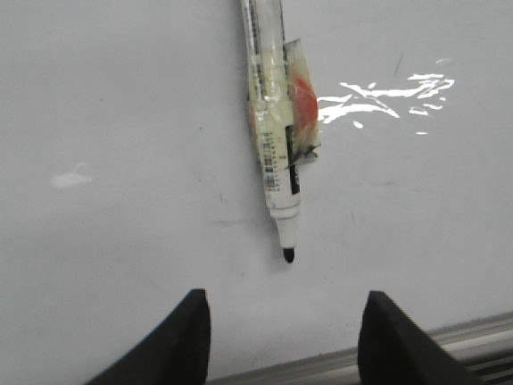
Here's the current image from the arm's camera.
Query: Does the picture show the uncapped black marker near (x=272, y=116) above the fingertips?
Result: Yes.
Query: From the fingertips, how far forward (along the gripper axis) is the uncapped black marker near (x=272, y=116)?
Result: Still 2.8 in.
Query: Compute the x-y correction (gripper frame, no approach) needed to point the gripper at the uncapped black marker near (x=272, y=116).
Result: It's 0.1 in to the left and 1.6 in up in the gripper's frame.
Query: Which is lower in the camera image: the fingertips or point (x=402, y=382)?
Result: Point (x=402, y=382) is lower in the camera image.
